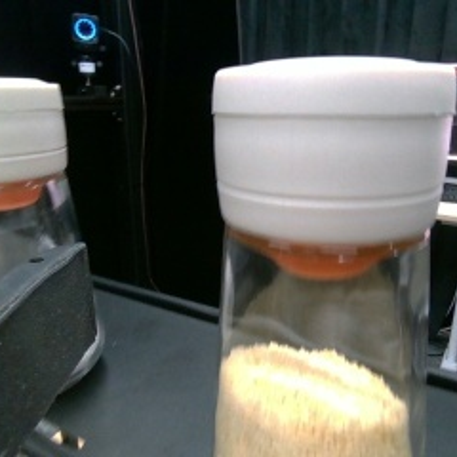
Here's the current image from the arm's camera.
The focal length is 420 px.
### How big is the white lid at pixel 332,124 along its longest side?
5 centimetres

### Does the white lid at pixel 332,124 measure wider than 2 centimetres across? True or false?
true

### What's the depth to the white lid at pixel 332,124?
7 centimetres

